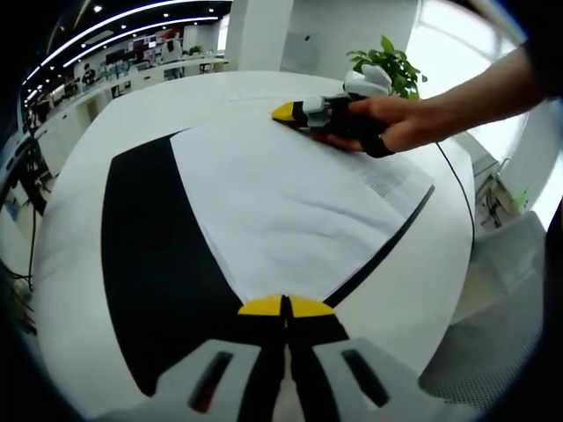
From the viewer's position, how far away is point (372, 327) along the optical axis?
11.2 centimetres

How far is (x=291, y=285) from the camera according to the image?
126mm

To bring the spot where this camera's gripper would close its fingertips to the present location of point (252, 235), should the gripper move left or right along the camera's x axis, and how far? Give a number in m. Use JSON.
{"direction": "left", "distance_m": 0.029}

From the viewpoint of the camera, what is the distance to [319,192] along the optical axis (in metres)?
0.192

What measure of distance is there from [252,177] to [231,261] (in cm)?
9.8

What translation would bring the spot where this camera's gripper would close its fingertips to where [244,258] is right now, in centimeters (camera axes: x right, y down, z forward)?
(-3.3, -2.3, 2.0)

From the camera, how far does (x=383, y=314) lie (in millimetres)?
120

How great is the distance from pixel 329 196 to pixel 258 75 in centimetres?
84.1

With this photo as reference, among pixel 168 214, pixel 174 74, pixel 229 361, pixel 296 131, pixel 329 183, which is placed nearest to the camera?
pixel 229 361

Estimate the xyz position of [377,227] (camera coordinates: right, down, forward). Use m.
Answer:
(0.095, 0.016, 0.170)

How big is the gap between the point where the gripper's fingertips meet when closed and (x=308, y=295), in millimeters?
16

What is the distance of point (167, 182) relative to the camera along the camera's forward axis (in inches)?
6.99

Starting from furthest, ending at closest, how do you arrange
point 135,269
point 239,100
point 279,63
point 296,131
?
point 279,63, point 239,100, point 296,131, point 135,269

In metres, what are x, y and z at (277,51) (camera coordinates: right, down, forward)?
(-0.095, -2.512, 2.110)

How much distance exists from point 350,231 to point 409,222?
0.340 feet

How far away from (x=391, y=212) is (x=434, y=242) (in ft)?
0.277

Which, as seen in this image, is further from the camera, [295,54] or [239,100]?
[295,54]

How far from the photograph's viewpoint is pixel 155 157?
0.204m

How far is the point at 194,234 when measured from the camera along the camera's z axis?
0.472 ft

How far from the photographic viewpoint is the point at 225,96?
0.408 m

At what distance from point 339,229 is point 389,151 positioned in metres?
0.133

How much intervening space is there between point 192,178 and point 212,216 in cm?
6.2

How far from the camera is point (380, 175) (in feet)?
0.769

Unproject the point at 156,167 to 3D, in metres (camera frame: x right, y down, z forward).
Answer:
(-0.163, -0.056, 0.192)

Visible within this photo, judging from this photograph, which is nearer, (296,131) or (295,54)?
(296,131)

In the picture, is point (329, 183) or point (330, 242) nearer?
point (330, 242)

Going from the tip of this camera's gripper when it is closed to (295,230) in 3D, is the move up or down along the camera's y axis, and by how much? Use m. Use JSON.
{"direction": "up", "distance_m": 0.042}
